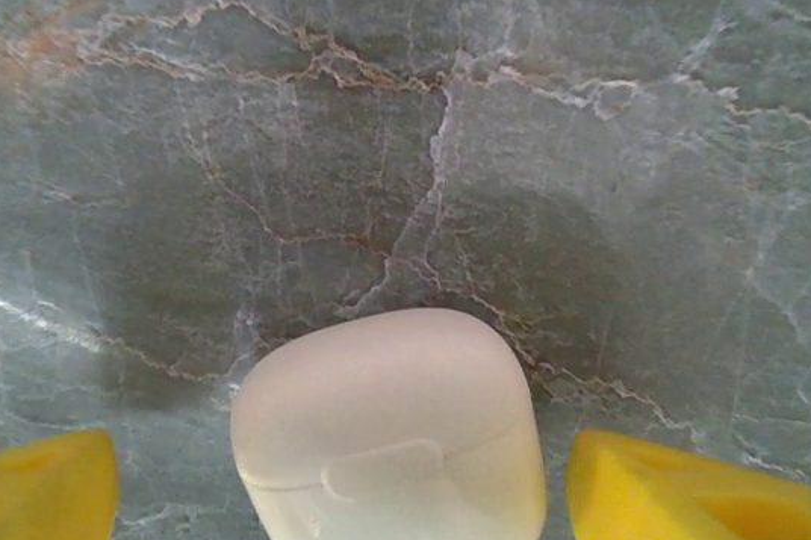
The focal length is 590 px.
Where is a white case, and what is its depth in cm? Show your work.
Location: (386, 459)
Edges: (248, 490), (534, 424)
Apparent span = √((534 - 248)² + (490 - 424)²) = 294 px
Actual span ≈ 4.4 cm
Distance = focal length · actual span / apparent span = 590 · 4.4 / 294 = 8.8 cm
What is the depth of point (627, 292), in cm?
9.5
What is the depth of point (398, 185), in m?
0.091
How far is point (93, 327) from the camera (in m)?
0.100
